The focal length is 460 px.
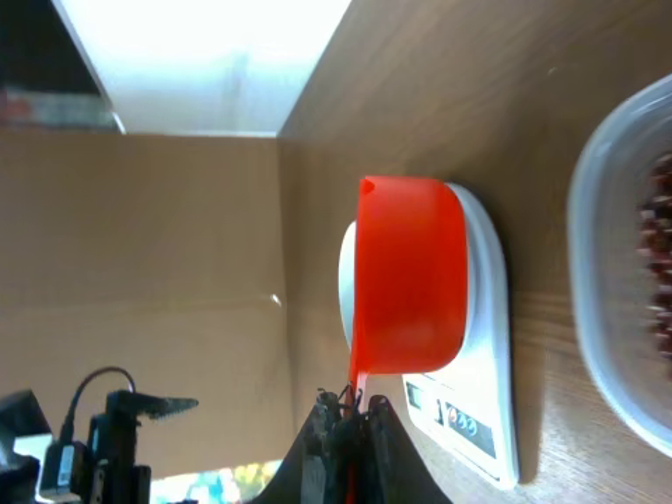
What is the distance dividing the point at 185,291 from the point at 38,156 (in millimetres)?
442

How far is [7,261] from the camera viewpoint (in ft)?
3.36

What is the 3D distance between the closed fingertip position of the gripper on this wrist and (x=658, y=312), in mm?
127

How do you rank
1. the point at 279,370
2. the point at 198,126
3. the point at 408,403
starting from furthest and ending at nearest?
1. the point at 279,370
2. the point at 198,126
3. the point at 408,403

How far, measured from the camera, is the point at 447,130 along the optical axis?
391 millimetres

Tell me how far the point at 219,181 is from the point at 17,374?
2.008 feet

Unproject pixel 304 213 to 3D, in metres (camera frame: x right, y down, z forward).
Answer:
(-0.062, -0.077, 0.917)

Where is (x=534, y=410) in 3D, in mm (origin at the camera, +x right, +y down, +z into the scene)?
(133, 107, 296)

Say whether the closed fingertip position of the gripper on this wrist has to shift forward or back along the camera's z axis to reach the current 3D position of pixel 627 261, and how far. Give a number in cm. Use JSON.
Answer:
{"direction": "forward", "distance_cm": 6.5}

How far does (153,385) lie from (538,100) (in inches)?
41.93

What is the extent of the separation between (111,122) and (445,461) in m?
1.05

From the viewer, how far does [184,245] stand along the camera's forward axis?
1.12 m

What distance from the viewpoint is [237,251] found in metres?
1.15

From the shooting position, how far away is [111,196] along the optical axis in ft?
3.56

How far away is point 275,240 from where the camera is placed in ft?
3.86

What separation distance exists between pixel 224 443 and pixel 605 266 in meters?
1.14

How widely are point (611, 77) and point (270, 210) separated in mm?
999

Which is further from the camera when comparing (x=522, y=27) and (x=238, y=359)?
(x=238, y=359)

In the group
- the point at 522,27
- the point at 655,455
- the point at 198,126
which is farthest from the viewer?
the point at 198,126

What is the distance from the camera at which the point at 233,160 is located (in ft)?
3.82

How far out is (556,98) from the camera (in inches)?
10.55

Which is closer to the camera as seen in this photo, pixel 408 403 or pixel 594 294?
pixel 594 294

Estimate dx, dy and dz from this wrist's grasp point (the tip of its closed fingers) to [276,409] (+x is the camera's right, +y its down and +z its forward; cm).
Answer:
(-15.5, 36.7, 107.2)

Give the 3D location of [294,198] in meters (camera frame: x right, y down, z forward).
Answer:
(-0.090, -0.120, 1.017)

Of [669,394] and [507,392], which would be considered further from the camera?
[507,392]

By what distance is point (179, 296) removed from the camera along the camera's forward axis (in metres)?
1.11

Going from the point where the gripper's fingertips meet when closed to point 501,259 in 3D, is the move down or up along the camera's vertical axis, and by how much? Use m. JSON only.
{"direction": "up", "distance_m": 0.029}
